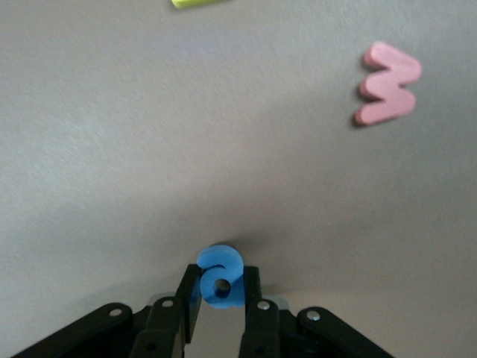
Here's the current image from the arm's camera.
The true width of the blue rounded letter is 0.022 m.
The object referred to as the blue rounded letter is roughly 0.032 m long.
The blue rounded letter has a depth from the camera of 0.149 m.
